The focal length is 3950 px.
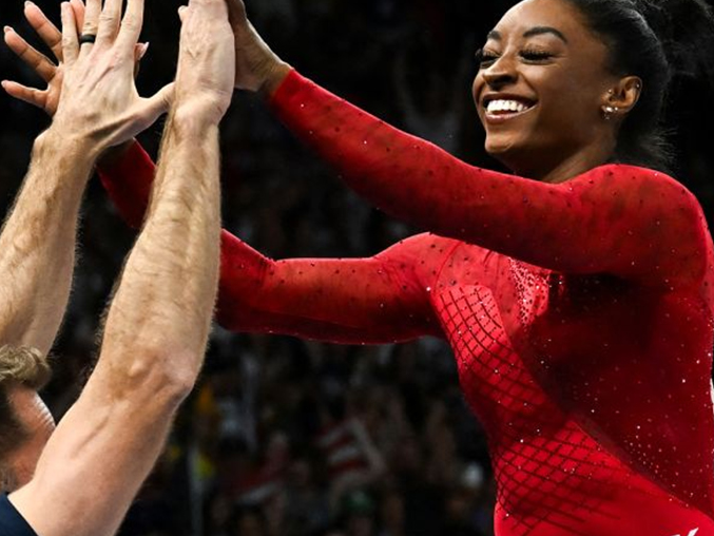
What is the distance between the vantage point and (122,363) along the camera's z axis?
5539mm

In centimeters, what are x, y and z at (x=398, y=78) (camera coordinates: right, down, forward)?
(28, -130, 2717)

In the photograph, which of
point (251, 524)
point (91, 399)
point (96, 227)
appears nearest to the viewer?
point (91, 399)

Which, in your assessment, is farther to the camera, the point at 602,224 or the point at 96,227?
the point at 96,227

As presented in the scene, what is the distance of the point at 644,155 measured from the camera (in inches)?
286

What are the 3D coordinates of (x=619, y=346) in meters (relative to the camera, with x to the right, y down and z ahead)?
(0.45, 0.13, 6.72)

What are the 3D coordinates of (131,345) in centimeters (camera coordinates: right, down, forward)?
(-32, 11, 556)

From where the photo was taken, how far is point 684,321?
675 cm

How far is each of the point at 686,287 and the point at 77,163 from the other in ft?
3.55

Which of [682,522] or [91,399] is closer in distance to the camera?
[91,399]

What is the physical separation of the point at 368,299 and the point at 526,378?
611mm

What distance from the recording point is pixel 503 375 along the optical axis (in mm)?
6935

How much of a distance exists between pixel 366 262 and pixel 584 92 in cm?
73

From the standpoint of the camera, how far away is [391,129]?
6.25 m

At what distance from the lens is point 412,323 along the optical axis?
7.51m

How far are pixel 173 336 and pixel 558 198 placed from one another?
0.92 meters

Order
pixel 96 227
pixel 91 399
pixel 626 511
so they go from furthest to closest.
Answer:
pixel 96 227 > pixel 626 511 > pixel 91 399

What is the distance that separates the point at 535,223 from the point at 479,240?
0.09 metres

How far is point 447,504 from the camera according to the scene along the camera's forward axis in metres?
20.8

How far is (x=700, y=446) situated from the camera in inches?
269

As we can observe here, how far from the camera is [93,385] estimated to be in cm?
553

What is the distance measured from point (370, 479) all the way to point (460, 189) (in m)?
15.1

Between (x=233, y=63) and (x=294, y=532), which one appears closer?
(x=233, y=63)
